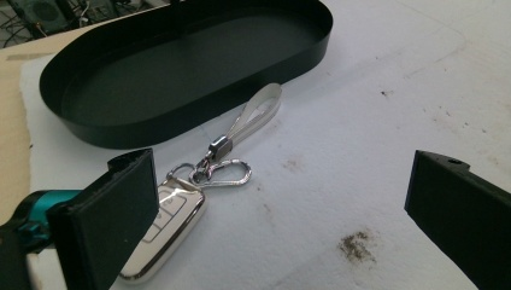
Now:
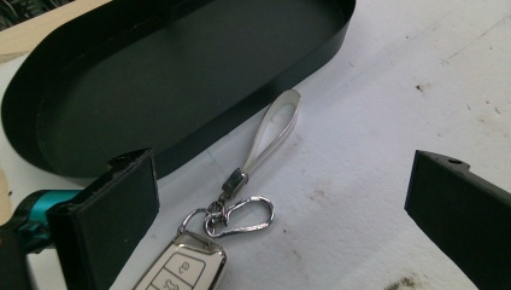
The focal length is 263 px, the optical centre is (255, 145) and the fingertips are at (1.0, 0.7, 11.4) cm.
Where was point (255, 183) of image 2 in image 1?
[238, 152]
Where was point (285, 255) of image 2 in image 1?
[256, 207]
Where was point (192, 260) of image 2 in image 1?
[175, 197]
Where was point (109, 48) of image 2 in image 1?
[130, 50]
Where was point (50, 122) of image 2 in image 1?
[73, 98]
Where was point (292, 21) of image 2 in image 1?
[283, 39]
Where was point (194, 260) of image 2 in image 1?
[177, 197]
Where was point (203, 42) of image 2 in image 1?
[208, 50]
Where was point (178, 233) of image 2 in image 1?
[168, 178]
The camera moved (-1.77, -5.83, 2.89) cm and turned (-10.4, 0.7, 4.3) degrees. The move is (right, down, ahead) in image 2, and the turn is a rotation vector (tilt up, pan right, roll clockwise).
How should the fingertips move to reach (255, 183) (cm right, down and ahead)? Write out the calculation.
In image 1: (238, 152)
Lens distortion: small
Without the rotation = (238, 152) rotated by (10.4, -0.7, -4.3) degrees = (233, 105)
Parallax in y = 105 - 183 = -78 px
Pixels from centre = 105 - 145 = -40 px
Depth = (focal length × move down - pixels from centre × move ahead) / parallax = (263 × (-5.83) - (-40) × 2.89) / (-78) = (-1533.29 - (-115.6)) / (-78) = -1417.69 / (-78) = 18.2 cm
Right of the camera = (x - centre x) × depth / focal length = (255 - 255) × 18.2 / 263 = 0.0 cm
Down from the camera = (y - centre y) × depth / focal length = (183 - 145) × 18.2 / 263 = 2.6 cm
From the fingertips = (right, down, depth) - fingertips = (0.0, 2.6, 18.2) - (1.0, 0.7, 11.4) = (-1.0, 1.9, 6.8) cm
Would the fingertips close on that exact spot? no
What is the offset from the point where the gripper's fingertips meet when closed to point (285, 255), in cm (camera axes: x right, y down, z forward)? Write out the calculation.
In image 1: (256, 207)
Lens distortion: small
Without the rotation = (256, 207) rotated by (10.4, -0.7, -4.3) degrees = (256, 158)
Parallax in y = 158 - 255 = -97 px
Pixels from centre = 158 - 145 = 13 px
Depth = (focal length × move down - pixels from centre × move ahead) / parallax = (263 × (-5.83) - 13 × 2.89) / (-97) = (-1533.29 - 37.57) / (-97) = -1570.86 / (-97) = 16.2 cm
Right of the camera = (x - centre x) × depth / focal length = (285 - 255) × 16.2 / 263 = 1.8 cm
Down from the camera = (y - centre y) × depth / focal length = (255 - 145) × 16.2 / 263 = 6.8 cm
From the fingertips = (right, down, depth) - fingertips = (1.8, 6.8, 16.2) - (1.0, 0.7, 11.4) = (0.8, 6.1, 4.8) cm
Would the fingertips close on that exact spot? no
